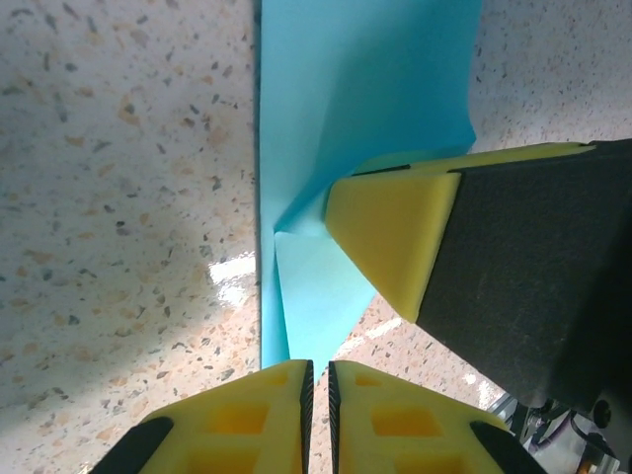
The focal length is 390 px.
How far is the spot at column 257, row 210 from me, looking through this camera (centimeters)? 10.7 cm
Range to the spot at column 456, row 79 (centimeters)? 14.5 cm
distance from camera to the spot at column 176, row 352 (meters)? 0.103 m
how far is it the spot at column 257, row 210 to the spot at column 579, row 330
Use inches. 3.1 in
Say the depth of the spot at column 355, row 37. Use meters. 0.110 m
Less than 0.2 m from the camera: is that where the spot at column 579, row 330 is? yes
